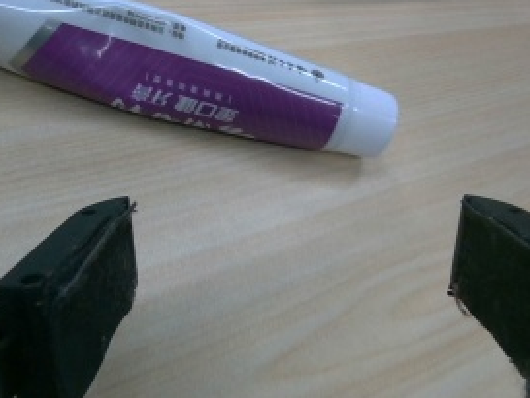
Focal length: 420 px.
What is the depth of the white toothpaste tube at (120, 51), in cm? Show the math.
Physical size ≈ 3.5 cm
Edges: (104, 104), (135, 3)
Size in pixels = √((135 - 104)² + (104 - 3)²) = 106 px
Depth = focal length × physical size / size in pixels = 420 × 3.5 / 106 = 13.9 cm
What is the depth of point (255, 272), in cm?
13.9
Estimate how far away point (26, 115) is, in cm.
14.4
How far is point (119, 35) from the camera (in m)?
0.140
